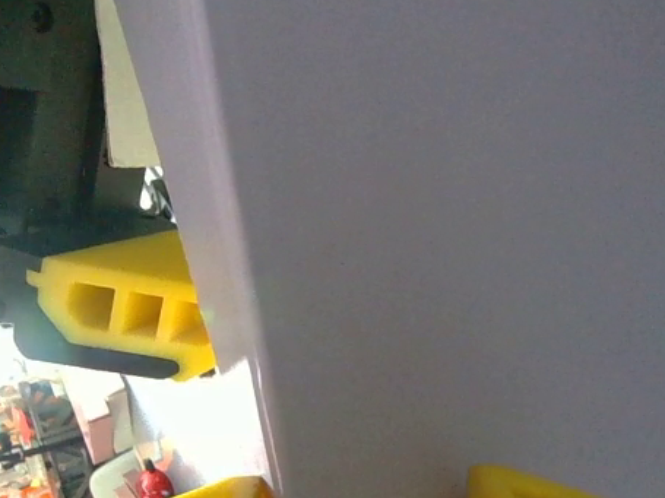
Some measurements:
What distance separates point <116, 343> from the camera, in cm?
13.5 centimeters

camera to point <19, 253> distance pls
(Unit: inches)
5.2 inches

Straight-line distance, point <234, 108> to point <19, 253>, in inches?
3.2 inches

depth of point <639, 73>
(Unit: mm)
121 millimeters

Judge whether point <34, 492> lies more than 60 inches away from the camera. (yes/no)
yes

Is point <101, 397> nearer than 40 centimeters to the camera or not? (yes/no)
no

